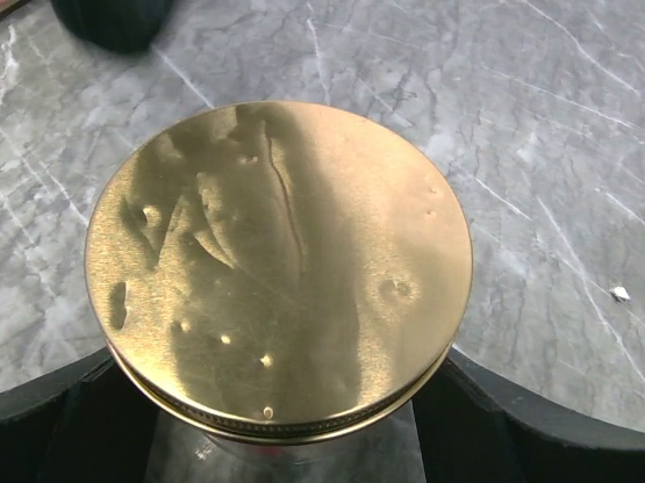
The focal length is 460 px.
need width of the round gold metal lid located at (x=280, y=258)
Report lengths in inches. around 3.1 inches
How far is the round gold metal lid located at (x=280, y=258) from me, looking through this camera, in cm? around 9.4 centimeters
